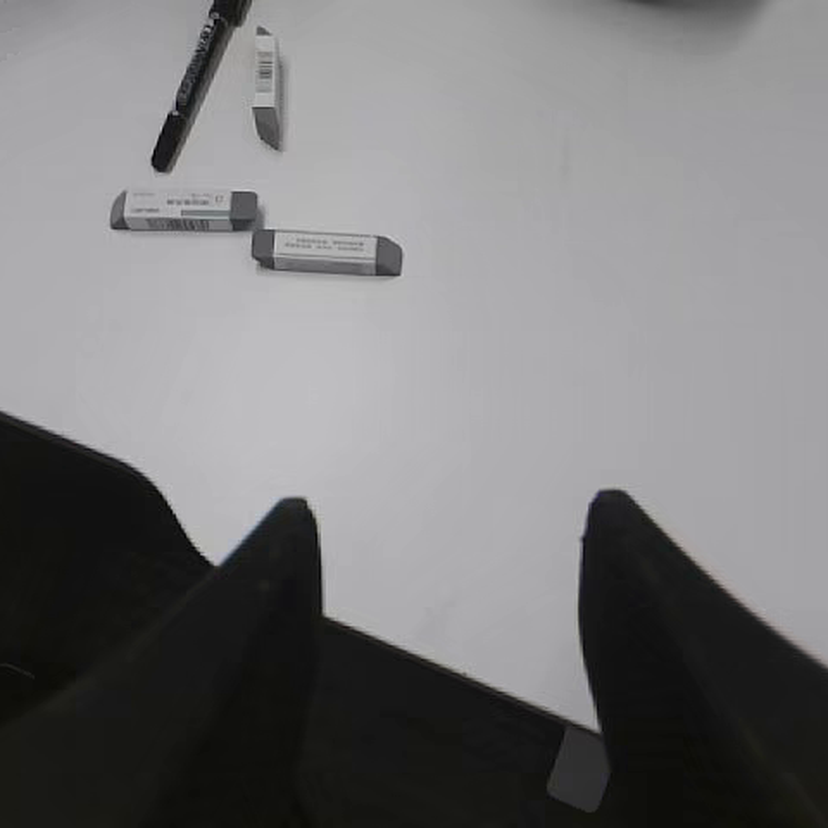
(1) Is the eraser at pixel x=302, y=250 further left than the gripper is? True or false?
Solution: true
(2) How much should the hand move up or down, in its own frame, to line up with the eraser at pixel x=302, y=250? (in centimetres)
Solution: down by 2.6 centimetres
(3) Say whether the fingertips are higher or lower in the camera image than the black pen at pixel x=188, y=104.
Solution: lower
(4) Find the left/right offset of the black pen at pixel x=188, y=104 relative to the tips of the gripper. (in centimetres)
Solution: left by 11.9 centimetres
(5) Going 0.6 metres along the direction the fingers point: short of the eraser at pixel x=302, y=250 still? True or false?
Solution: false
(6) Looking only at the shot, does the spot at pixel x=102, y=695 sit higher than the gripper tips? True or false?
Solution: false
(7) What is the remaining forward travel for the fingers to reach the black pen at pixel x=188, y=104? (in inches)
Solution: 12.6 inches
